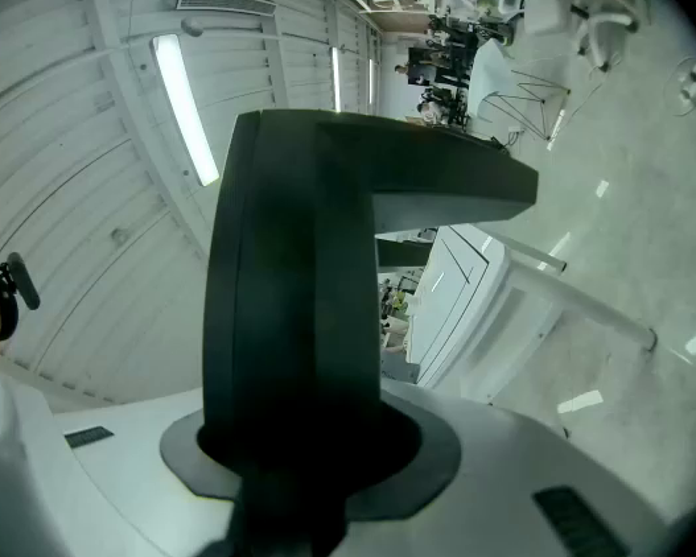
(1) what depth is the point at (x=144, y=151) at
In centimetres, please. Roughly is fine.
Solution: Roughly 88 centimetres from the viewpoint.
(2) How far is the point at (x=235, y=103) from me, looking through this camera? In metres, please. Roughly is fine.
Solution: Looks like 1.54 metres.
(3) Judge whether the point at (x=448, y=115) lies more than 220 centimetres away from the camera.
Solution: yes
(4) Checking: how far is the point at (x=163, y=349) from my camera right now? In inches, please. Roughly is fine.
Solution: Depth: 62 inches.
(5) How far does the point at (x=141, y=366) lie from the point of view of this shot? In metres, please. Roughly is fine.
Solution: Looks like 1.32 metres.
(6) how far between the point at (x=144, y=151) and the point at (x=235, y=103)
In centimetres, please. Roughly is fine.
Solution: Estimated: 122 centimetres.
